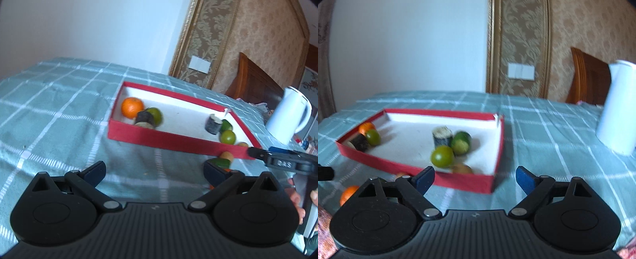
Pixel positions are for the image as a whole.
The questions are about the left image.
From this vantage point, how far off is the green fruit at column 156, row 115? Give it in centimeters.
25.3 cm
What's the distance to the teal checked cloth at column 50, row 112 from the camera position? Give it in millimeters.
219 mm
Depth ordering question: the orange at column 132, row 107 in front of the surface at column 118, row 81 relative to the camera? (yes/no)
Yes
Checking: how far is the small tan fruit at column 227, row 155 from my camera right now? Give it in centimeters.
22.4 cm
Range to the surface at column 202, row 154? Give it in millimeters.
241 mm
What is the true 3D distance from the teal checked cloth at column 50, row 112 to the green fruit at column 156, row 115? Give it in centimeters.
19.6 cm
